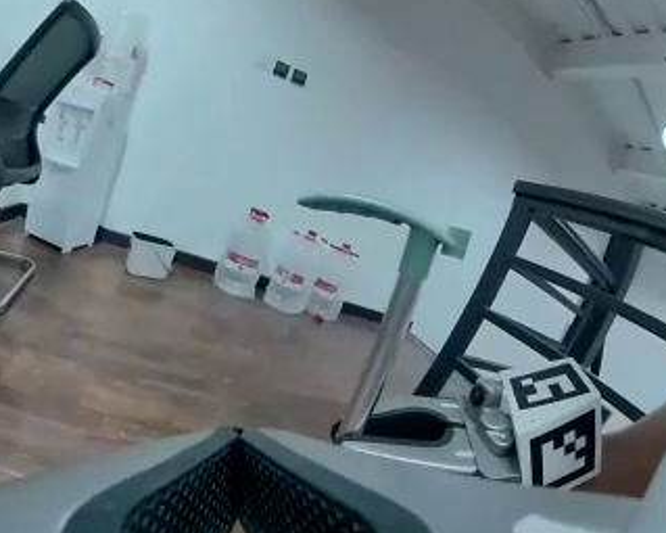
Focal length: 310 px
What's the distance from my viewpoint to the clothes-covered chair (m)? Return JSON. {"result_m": null}
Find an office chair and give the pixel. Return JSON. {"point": [1, 122]}
